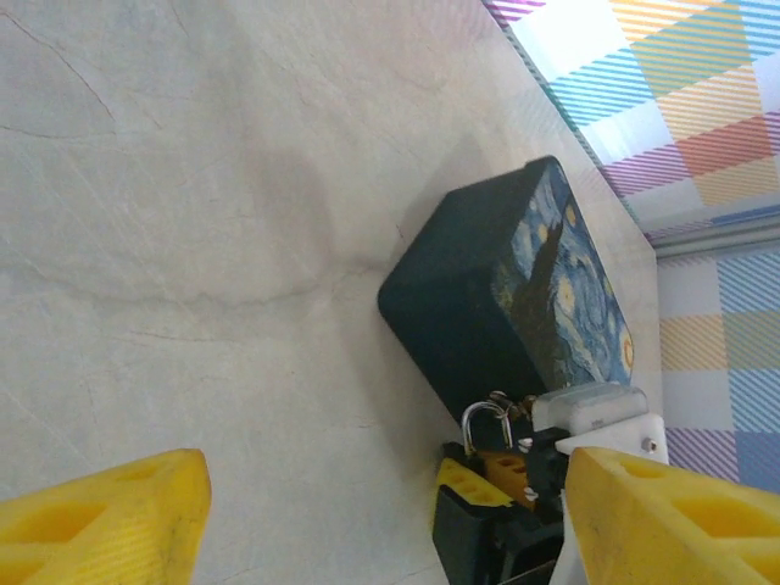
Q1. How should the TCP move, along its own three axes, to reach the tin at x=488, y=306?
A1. Right 0.048 m, down 0.029 m, forward 0.127 m.

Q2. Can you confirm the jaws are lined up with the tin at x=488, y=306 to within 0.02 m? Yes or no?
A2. No.

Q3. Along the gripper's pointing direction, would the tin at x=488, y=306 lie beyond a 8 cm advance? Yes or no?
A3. Yes.

